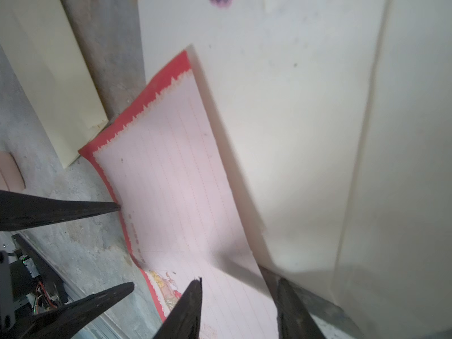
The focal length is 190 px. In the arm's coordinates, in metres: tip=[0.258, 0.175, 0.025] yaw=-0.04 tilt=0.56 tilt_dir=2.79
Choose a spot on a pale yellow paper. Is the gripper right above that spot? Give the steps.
Pale yellow paper: at (30, 25)
Going straight down, the gripper lands at: (246, 272)
Offset right in the image ≈ -0.161 m
Offset up in the image ≈ 0.136 m
Image right, in the arm's axes = (cos(yaw), sin(yaw)) = (cos(-0.04), sin(-0.04)) = (0.999, -0.040)
Image up, in the arm's axes = (-sin(yaw), cos(yaw)) = (0.040, 0.999)
Move = offset right * image right + offset up * image up = -0.161 * (0.999, -0.040) + 0.136 * (0.040, 0.999) = (-0.155, 0.142) m
Target = tip + move = (0.258, 0.175) + (-0.155, 0.142) = (0.103, 0.317) m
Distance to move = sqrt((-0.155)^2 + 0.142^2) = 0.210 m
Lined up (within 0.02 m)? 0.210 >= 0.02, so no
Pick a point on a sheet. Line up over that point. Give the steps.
Sheet: at (153, 156)
Going straight down, the gripper lands at: (246, 272)
Offset right in the image ≈ -0.061 m
Offset up in the image ≈ 0.057 m
Image right, in the arm's axes = (cos(yaw), sin(yaw)) = (cos(-0.04), sin(-0.04)) = (0.999, -0.040)
Image up, in the arm's axes = (-sin(yaw), cos(yaw)) = (0.040, 0.999)
Move = offset right * image right + offset up * image up = -0.061 * (0.999, -0.040) + 0.057 * (0.040, 0.999) = (-0.059, 0.059) m
Target = tip + move = (0.258, 0.175) + (-0.059, 0.059) = (0.199, 0.234) m
Distance to move = sqrt((-0.059)^2 + 0.059^2) = 0.083 m
Lined up before moving (within 0.02 m)? 0.083 >= 0.02, so no
